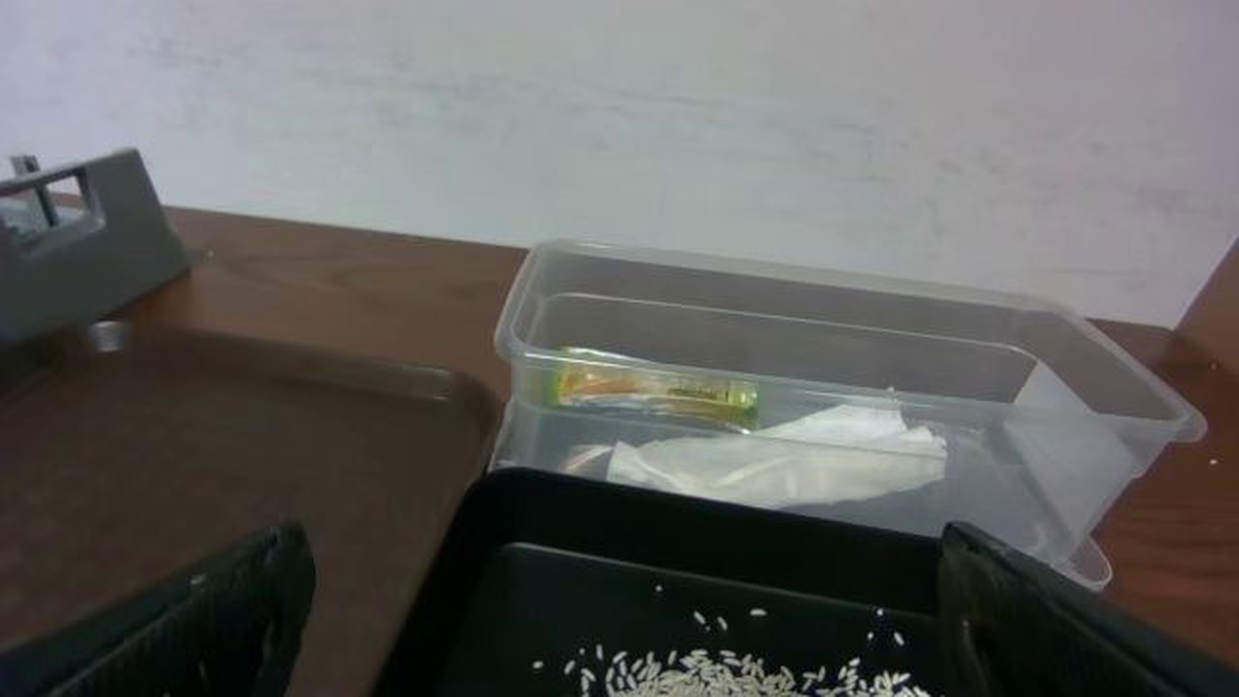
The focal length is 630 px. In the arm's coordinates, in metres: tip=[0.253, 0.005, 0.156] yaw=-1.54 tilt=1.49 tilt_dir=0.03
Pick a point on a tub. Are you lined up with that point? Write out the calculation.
Tub: at (814, 318)
Going straight down, the gripper lands: below the picture
Gap right in the picture: about 0.127 m
Gap up in the picture: about 0.285 m
Picture right, in the arm's axes = (cos(yaw), sin(yaw)) = (cos(-1.54), sin(-1.54)) = (0.031, -1.000)
Picture up, in the arm's axes = (-sin(yaw), cos(yaw)) = (1.000, 0.031)
Move = gap right * picture right + gap up * picture up = 0.127 * (0.031, -1.000) + 0.285 * (1.000, 0.031) = (0.289, -0.118) m
New position = tip + move = (0.253, 0.005) + (0.289, -0.118) = (0.542, -0.113) m
Length of the move = sqrt(0.289^2 + (-0.118)^2) = 0.312 m
Lined up (within 0.02 m)? 0.312 >= 0.02, so no
